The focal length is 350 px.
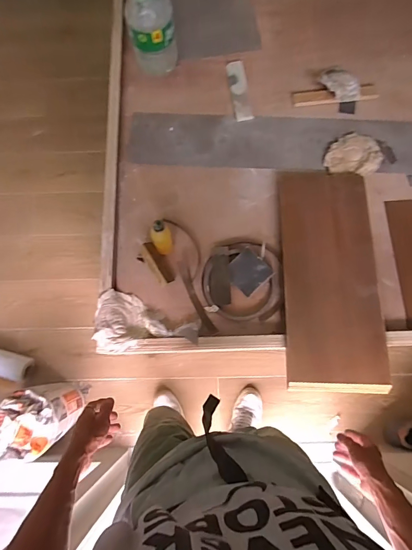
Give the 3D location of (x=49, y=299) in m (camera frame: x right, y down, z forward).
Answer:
(-0.653, 0.101, 1.453)

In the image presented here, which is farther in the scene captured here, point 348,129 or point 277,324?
point 348,129

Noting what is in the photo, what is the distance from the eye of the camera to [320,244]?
0.990 meters

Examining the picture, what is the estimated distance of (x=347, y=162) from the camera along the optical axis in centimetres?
110.6

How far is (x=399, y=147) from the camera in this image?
3.585 feet

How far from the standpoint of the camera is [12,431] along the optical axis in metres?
1.042

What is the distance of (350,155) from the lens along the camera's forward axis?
109.9 centimetres

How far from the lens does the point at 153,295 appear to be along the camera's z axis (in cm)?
106.6

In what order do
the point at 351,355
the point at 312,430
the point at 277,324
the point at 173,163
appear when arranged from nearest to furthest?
the point at 351,355 < the point at 277,324 < the point at 173,163 < the point at 312,430

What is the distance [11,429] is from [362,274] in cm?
112.2

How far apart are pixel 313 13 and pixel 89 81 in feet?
3.308

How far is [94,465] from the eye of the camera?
1104 mm

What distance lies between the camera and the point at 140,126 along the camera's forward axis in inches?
46.94

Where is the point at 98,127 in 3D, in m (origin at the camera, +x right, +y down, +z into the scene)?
(-0.495, -0.680, 1.604)

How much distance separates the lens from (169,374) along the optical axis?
1.357m

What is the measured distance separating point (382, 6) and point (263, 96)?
0.495 m

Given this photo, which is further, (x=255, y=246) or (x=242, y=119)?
(x=242, y=119)

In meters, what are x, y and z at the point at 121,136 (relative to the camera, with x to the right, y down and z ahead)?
(-0.289, -0.473, 1.191)

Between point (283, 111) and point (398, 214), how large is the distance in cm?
49.8

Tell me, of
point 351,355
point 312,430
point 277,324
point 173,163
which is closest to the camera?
point 351,355

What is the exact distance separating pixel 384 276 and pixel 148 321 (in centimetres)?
71.8

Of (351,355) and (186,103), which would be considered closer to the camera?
(351,355)

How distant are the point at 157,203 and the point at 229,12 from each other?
710 mm
